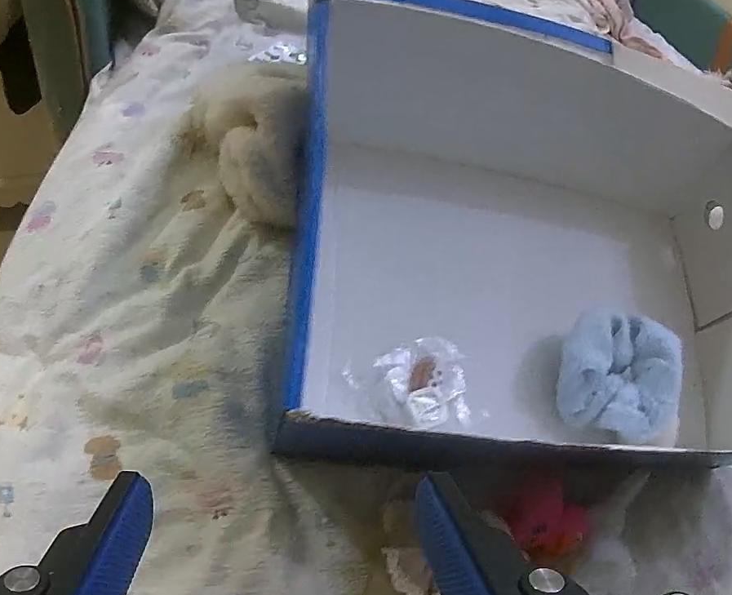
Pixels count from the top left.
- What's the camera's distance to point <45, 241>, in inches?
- 11.7 in
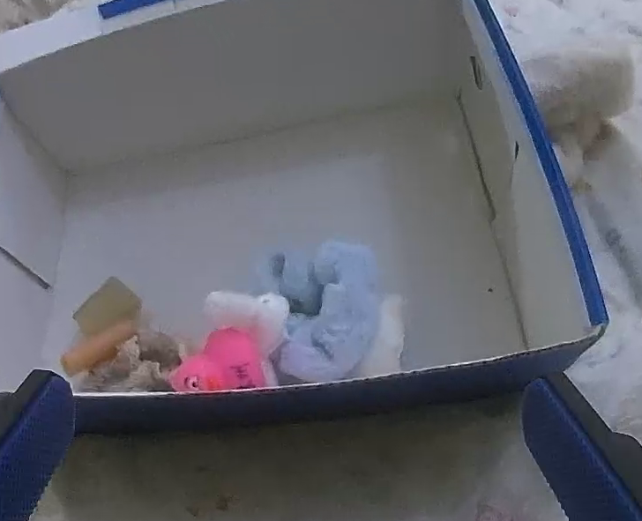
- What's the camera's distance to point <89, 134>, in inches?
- 15.3 in
